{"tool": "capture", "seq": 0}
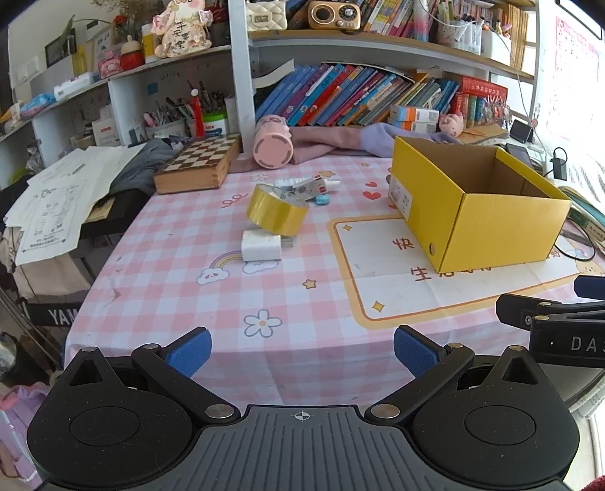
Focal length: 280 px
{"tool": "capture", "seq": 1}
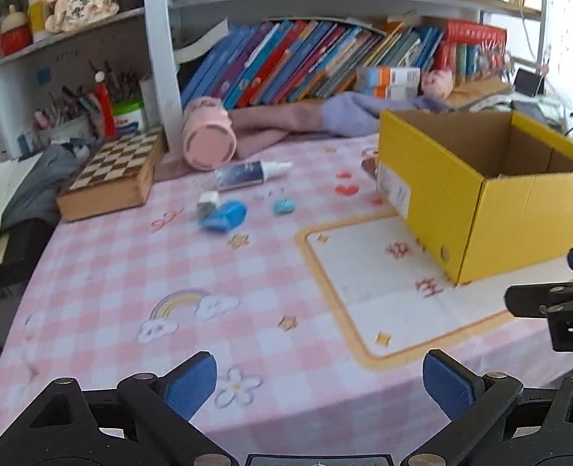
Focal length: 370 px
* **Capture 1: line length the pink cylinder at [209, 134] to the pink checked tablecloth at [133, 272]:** 262 mm
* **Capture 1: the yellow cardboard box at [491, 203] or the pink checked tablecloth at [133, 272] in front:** the yellow cardboard box
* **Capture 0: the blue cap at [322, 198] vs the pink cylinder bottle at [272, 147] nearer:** the blue cap
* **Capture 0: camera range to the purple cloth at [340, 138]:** 633 mm
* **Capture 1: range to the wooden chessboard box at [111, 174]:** 517 mm
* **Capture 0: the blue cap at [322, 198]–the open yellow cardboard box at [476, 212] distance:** 257 mm
